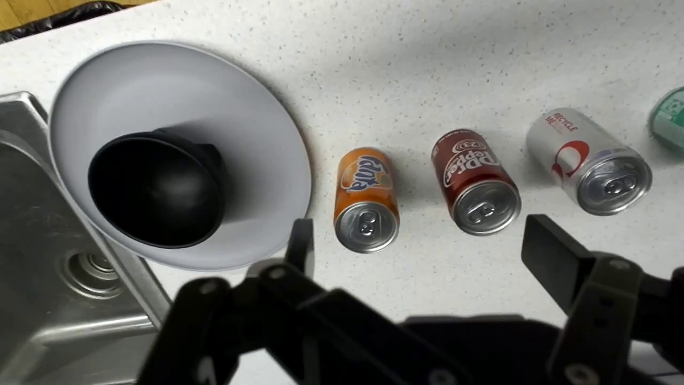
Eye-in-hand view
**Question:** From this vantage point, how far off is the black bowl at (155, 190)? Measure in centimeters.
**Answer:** 40

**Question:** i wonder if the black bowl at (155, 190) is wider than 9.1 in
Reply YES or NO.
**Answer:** NO

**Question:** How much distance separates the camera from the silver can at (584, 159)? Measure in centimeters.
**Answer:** 30

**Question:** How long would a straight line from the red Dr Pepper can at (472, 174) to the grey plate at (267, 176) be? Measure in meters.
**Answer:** 0.21

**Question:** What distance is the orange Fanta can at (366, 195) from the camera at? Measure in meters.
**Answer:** 0.32

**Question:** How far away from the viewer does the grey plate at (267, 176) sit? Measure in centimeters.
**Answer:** 42

